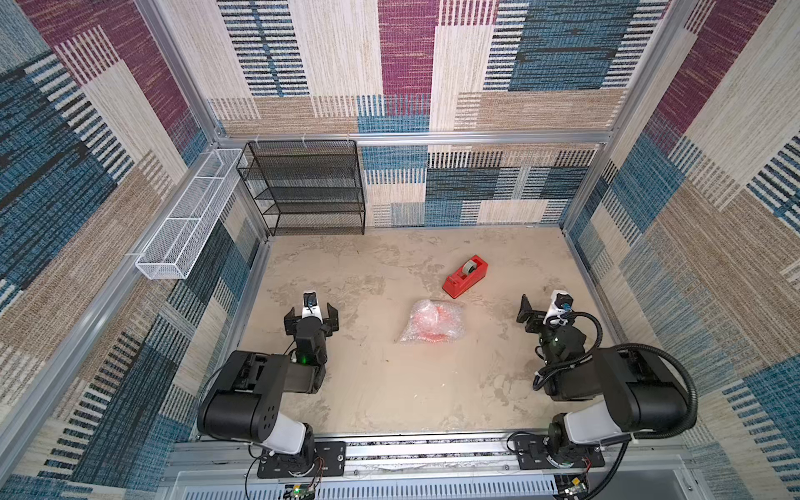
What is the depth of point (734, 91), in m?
0.619
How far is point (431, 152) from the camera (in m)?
1.026
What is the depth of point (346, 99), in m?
0.878
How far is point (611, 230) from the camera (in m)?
1.011
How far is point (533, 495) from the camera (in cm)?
70.9
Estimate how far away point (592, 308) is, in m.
1.018
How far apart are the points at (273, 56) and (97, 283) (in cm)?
63.6
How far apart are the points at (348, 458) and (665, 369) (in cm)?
67.9
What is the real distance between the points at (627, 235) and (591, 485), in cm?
66.7
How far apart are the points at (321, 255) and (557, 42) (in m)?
0.939
